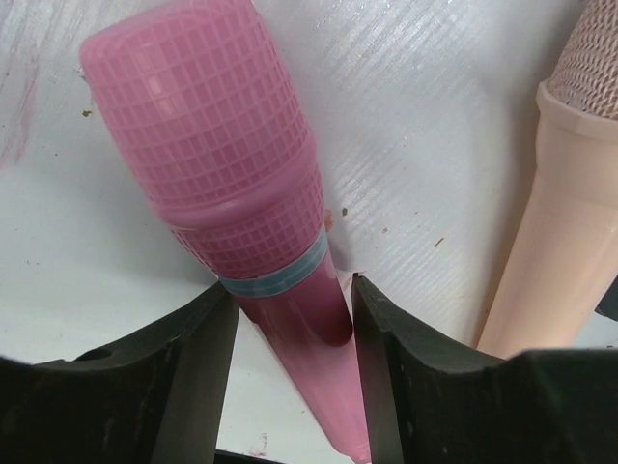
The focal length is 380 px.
dist the peach microphone at 550,242 to the pink microphone at 241,174: 4.3 in
viewer distance to the peach microphone at 550,242: 5.1 in
less depth (the spot at pixel 188,253 vs the spot at pixel 318,218): the spot at pixel 318,218
range delta the spot at pixel 43,315 minus the pink microphone at 241,174: 2.4 in
the spot at pixel 516,26 distance to camera: 4.4 in
the spot at pixel 311,312 camera range: 4.8 in
range the spot at pixel 318,218 to the spot at pixel 311,312: 1.3 in
closest between the spot at pixel 401,225 and the spot at pixel 576,201: the spot at pixel 576,201
